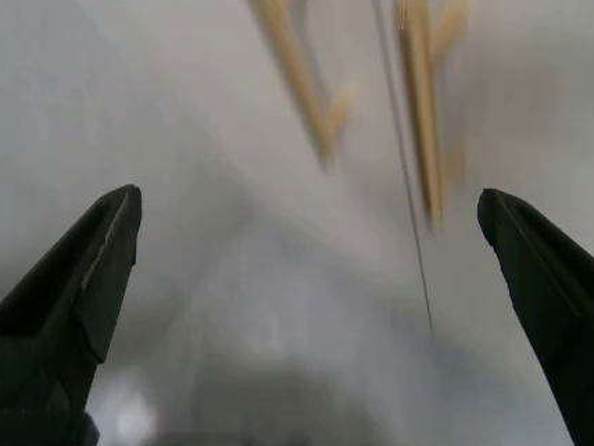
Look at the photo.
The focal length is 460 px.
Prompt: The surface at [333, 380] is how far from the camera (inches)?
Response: The depth of the surface at [333, 380] is 31.4 in.

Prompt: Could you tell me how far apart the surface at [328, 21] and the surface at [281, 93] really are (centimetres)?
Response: As the crow flies, the surface at [328, 21] to the surface at [281, 93] is 11.9 cm.

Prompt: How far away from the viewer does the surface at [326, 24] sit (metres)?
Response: The distance from the camera to the surface at [326, 24] is 0.201 m.

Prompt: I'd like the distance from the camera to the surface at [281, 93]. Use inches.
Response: The z-distance from the camera to the surface at [281, 93] is 12.4 in.

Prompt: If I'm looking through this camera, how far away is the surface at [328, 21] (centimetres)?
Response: Measured from the camera, the surface at [328, 21] is 19.9 cm away.

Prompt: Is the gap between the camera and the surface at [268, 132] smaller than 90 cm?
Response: Yes

